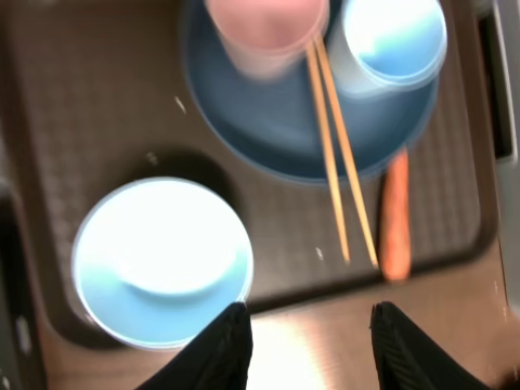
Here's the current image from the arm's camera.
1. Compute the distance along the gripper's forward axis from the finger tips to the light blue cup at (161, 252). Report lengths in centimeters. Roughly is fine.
17 centimeters forward.
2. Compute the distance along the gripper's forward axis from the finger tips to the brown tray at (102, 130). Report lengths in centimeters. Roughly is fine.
20 centimeters forward.
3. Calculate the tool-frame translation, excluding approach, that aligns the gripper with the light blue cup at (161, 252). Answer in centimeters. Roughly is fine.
It's 12 centimeters left and 10 centimeters down in the gripper's frame.
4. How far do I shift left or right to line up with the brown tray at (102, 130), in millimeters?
It's 165 millimeters left.
